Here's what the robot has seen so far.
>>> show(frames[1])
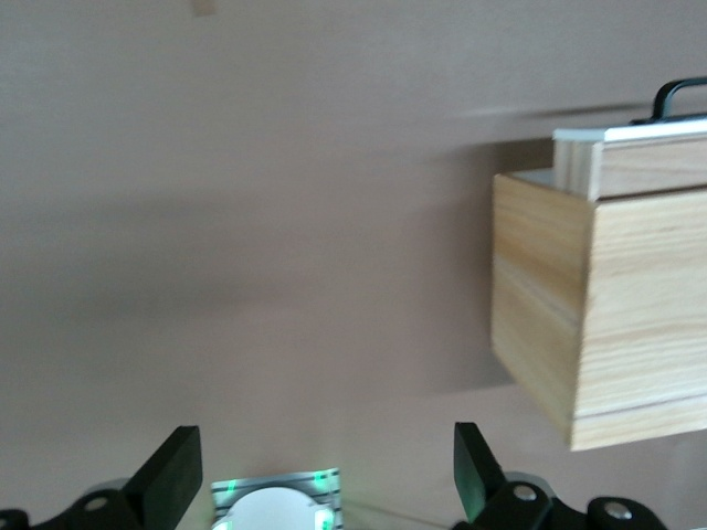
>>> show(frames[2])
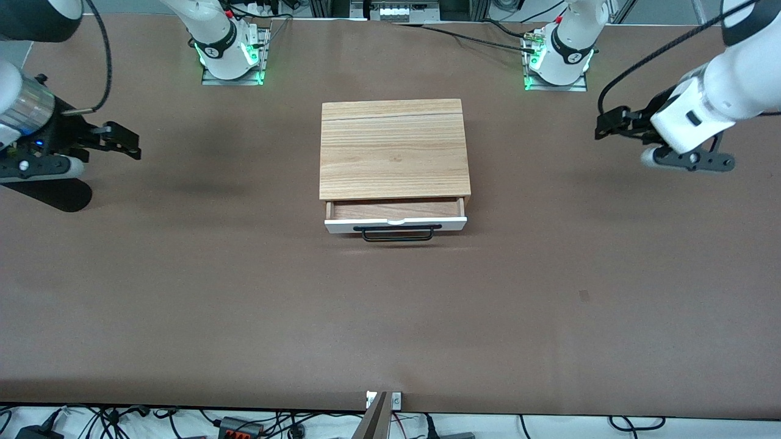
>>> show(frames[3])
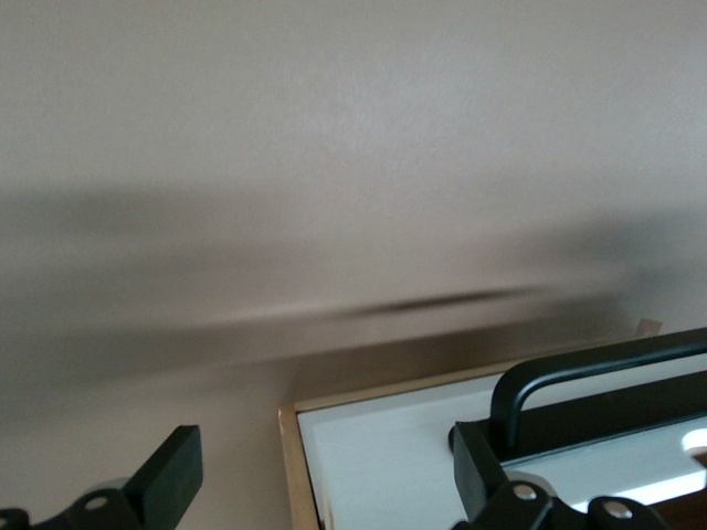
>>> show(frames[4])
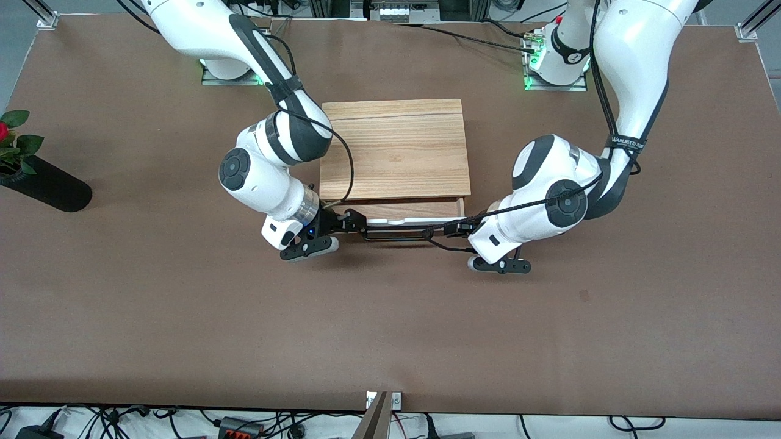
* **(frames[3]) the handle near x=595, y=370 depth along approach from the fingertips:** 2.1 centimetres.
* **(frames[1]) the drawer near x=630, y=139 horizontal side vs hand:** Right.
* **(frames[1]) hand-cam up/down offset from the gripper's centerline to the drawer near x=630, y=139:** Up: 15.3 centimetres.
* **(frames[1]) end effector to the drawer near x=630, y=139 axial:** 20.1 centimetres.
